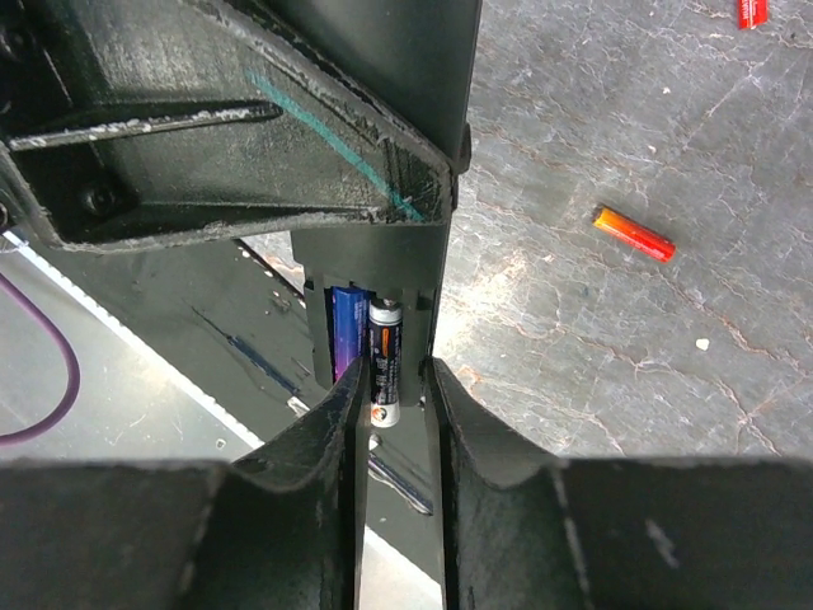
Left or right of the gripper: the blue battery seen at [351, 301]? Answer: left
